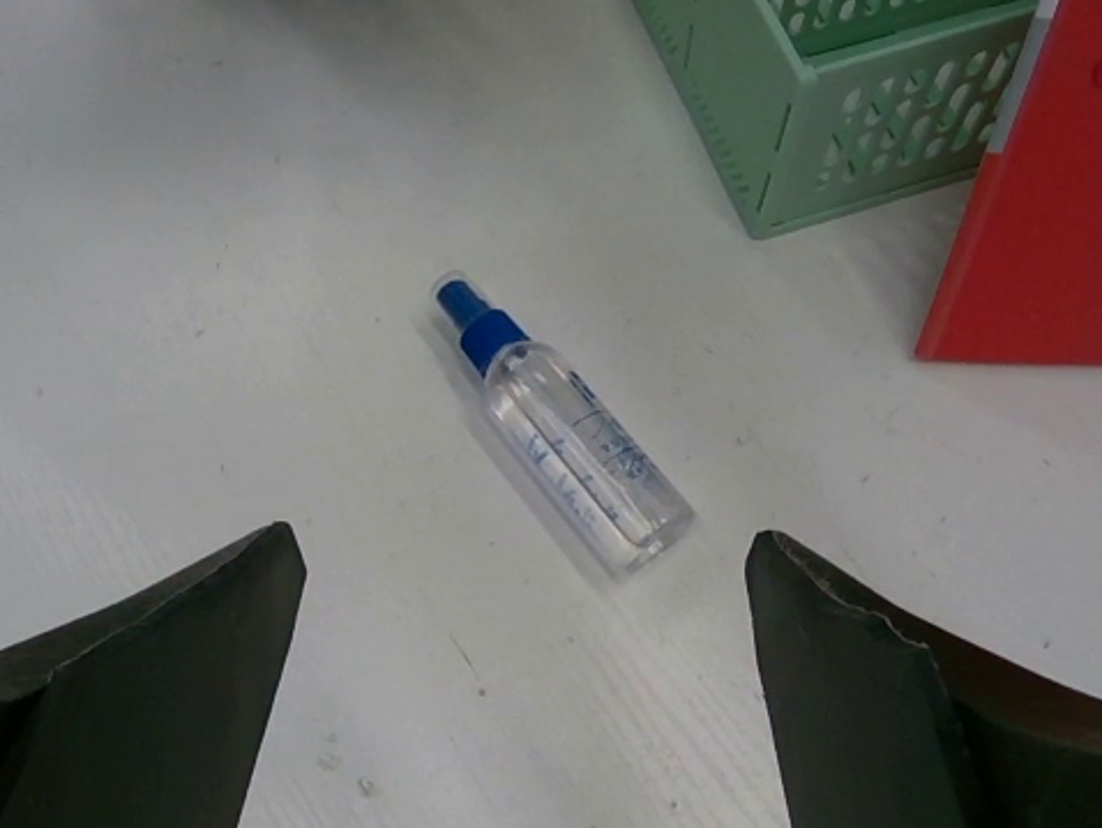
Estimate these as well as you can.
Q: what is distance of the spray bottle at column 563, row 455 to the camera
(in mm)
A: 329 mm
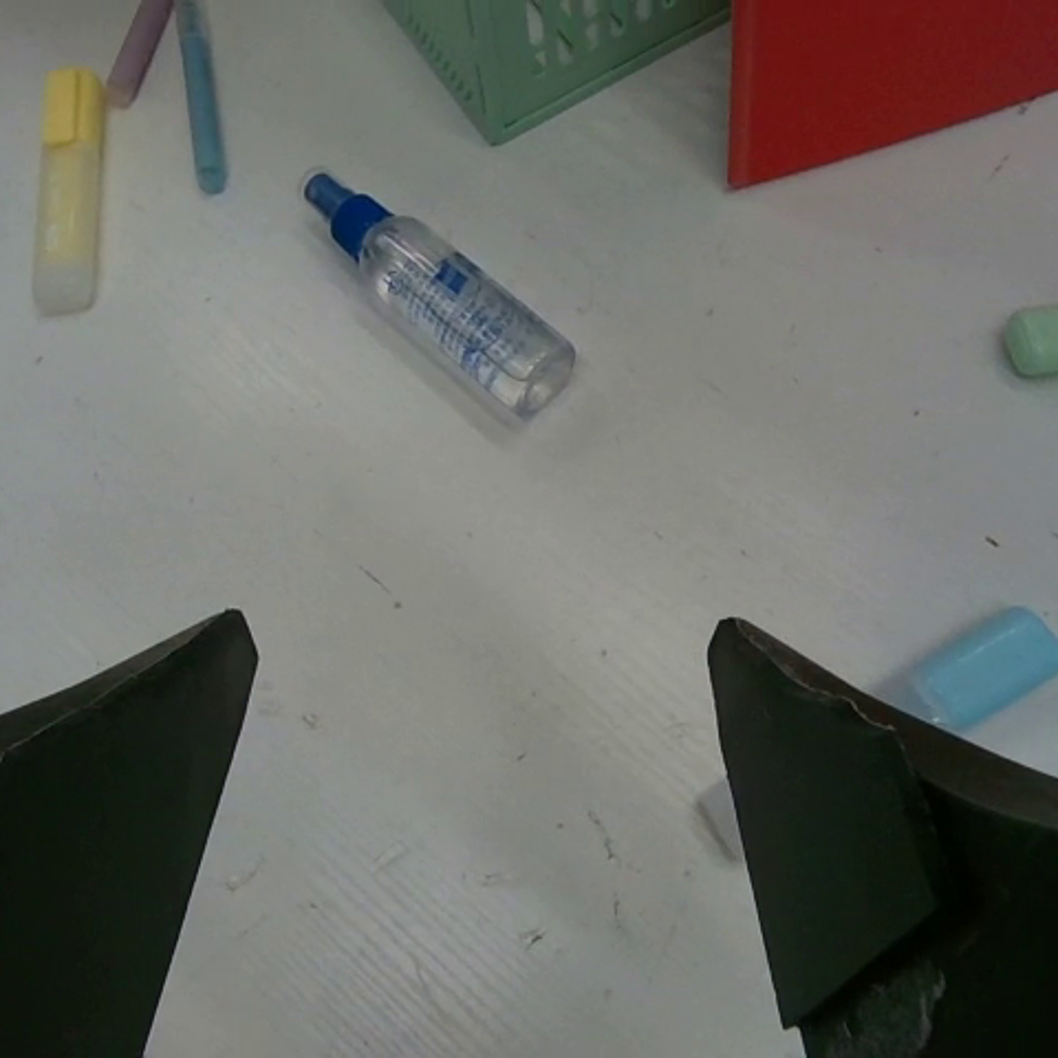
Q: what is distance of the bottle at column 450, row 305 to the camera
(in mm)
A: 308 mm
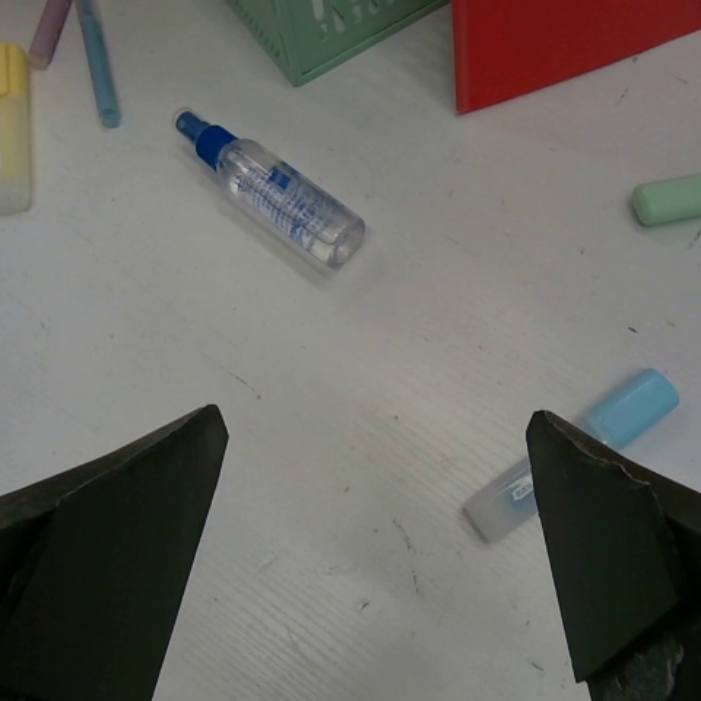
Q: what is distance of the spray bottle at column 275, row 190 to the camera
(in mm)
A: 303 mm
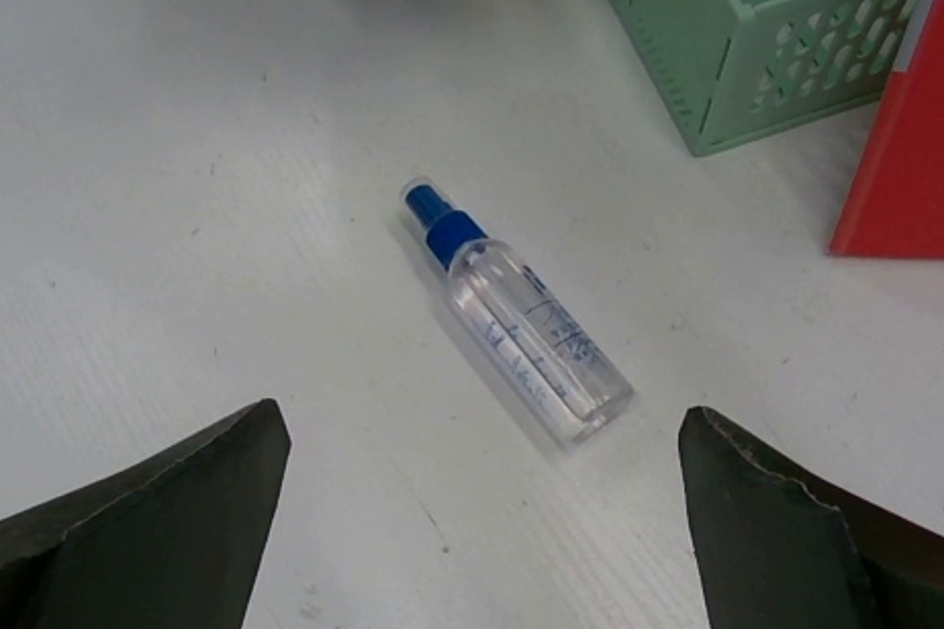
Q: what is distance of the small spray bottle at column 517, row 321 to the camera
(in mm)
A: 329 mm
